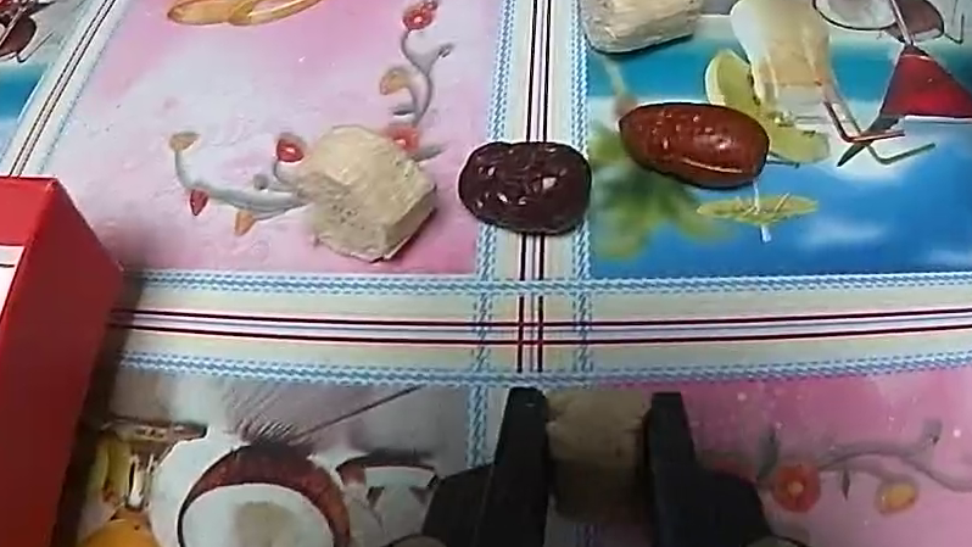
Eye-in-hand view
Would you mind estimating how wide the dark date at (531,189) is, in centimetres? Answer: About 1.8 cm.
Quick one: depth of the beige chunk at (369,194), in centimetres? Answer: About 13.5 cm.
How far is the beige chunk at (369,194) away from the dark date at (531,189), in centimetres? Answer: About 3.1 cm.
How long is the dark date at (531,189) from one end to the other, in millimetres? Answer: About 26 mm.
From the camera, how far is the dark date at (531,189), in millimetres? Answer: About 146 mm.
